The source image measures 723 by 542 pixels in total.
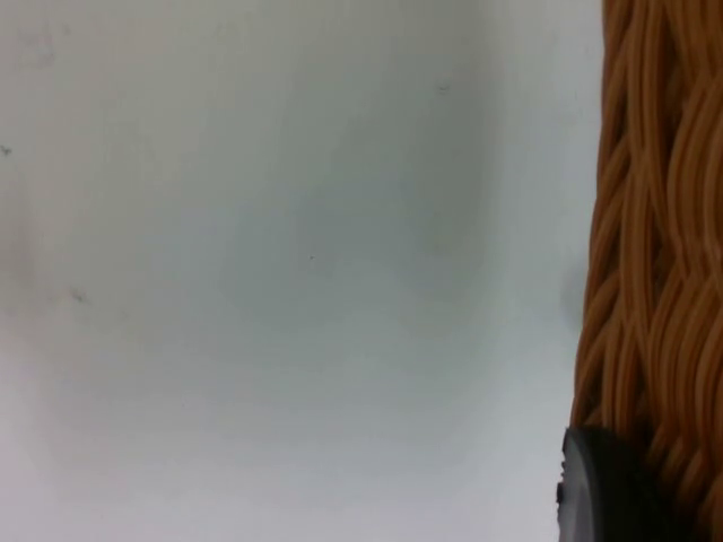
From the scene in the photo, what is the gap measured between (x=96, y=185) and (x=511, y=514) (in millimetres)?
267

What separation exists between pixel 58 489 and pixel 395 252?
0.576 feet

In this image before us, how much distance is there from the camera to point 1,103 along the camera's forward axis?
10.01 inches

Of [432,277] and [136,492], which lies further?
[432,277]

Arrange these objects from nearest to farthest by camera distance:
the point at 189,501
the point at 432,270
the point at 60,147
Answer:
the point at 60,147 → the point at 189,501 → the point at 432,270

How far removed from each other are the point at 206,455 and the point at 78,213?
0.11 metres

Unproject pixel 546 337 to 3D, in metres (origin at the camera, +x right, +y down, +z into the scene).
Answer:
(0.099, 0.029, 0.380)

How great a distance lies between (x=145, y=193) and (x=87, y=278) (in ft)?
0.13

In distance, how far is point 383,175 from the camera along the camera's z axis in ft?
1.07

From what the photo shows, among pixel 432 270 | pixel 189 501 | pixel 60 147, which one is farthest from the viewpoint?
pixel 432 270

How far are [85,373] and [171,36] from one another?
5.43 inches

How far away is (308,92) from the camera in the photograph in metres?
0.31

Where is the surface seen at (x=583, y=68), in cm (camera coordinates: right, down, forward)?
(11.7, -11.6, 37.7)

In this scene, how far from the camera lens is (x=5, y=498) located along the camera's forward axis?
265 mm

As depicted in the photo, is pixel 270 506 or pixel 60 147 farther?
pixel 270 506

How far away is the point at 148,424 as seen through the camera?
0.942 feet

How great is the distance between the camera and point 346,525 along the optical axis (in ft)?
1.09

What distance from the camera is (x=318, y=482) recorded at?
32.4cm

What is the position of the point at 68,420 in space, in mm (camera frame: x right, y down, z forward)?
(-116, 54, 273)

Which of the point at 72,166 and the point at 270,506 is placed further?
the point at 270,506

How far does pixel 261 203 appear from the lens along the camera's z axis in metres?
0.30

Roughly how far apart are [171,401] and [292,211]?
9.6 cm

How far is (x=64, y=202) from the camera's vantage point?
26.7 cm
